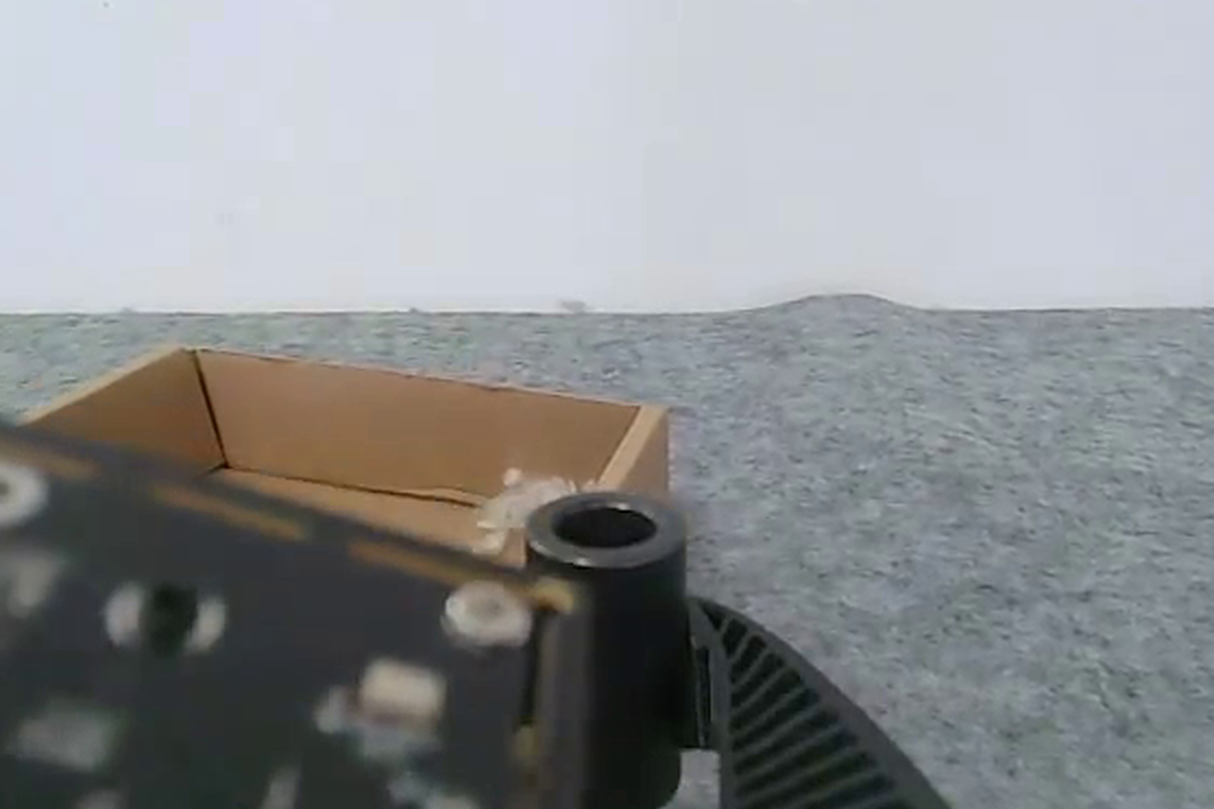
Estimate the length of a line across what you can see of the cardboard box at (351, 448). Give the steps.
Real size ≈ 15.9 cm
Edges: (46, 407), (666, 491)
Size in pixels = √((666 - 46)² + (491 - 407)²) = 626 px
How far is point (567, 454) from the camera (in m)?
0.266
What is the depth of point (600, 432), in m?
0.259
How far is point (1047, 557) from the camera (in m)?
0.264
